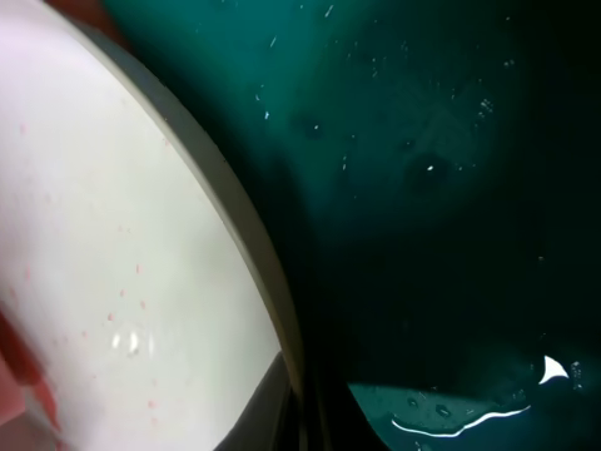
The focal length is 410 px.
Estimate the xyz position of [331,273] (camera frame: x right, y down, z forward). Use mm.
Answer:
(7, 10, 88)

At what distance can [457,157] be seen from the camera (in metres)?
0.068

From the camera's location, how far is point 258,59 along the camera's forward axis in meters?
0.078

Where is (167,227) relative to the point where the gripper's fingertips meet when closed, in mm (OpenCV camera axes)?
(-33, -34, 6)

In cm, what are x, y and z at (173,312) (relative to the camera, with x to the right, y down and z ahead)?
(-3.4, 2.4, 11.0)

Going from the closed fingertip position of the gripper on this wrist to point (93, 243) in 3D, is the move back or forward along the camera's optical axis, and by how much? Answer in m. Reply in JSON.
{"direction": "forward", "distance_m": 0.021}

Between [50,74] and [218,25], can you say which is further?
[50,74]

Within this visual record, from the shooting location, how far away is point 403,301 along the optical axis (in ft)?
0.271

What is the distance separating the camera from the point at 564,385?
0.244 ft

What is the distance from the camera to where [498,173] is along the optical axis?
6.6cm

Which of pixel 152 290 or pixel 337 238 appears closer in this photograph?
pixel 337 238

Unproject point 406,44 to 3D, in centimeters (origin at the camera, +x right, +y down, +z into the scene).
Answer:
(1.7, -2.9, 6.6)

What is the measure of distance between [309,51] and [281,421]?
0.062 meters

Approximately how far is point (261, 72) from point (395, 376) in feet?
0.232

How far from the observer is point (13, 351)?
6.35 inches

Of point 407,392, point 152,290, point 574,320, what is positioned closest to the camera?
point 574,320

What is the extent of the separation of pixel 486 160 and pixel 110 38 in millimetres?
84

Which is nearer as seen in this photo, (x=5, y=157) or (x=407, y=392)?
(x=407, y=392)

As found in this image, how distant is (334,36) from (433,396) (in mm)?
76

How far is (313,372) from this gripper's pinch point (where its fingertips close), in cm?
1.7

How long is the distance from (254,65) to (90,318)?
0.323 ft

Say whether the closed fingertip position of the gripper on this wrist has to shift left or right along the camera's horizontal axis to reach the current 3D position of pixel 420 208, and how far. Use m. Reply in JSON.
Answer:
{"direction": "right", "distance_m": 0.022}

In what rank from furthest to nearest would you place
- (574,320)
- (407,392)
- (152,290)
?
(152,290) → (407,392) → (574,320)

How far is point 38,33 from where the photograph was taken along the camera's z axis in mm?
98

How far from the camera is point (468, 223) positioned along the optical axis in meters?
0.071

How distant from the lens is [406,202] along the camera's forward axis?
75 millimetres
